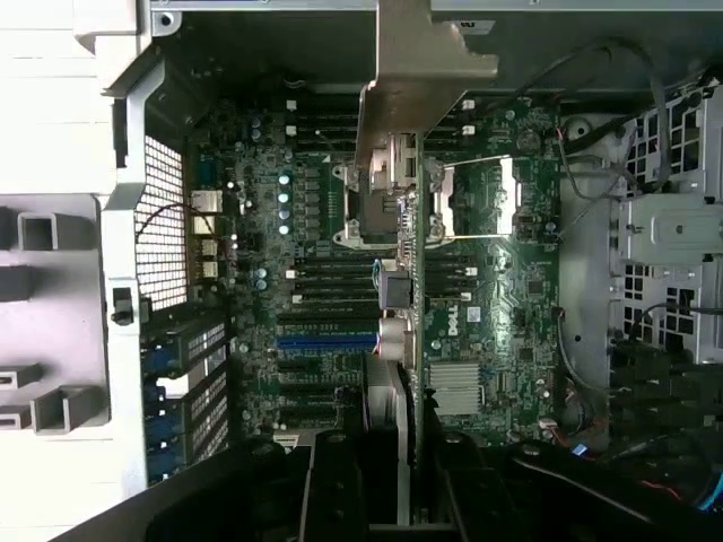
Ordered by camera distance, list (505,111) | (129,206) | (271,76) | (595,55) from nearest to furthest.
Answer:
(129,206) → (595,55) → (271,76) → (505,111)

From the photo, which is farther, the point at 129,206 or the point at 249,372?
the point at 249,372

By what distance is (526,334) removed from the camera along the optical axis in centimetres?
38.4

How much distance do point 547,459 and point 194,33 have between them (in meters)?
0.271

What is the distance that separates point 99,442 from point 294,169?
302 millimetres

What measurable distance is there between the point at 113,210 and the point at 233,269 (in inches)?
6.04

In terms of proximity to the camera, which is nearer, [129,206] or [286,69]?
[129,206]

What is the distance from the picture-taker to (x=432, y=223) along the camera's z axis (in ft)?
1.225

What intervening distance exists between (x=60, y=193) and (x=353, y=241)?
260 mm

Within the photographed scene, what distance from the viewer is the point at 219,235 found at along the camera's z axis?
365 mm

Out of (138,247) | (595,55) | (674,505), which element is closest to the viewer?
(674,505)

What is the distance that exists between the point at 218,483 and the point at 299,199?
306 mm

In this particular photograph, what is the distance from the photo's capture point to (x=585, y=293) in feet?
1.303

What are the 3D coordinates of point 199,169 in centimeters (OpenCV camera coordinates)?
(-13.1, -8.7, 36.2)

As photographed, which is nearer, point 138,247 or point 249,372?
point 138,247

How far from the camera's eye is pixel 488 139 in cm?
37.4

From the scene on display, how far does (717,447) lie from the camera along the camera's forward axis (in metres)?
0.308

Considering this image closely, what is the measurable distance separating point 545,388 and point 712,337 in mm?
128

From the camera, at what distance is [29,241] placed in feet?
1.149

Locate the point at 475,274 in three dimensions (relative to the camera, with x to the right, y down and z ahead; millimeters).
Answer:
(94, -1, 363)

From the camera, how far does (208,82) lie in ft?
1.016

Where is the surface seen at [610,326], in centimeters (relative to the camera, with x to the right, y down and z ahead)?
(22.7, 4.6, 40.1)

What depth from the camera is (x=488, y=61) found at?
8.7 centimetres
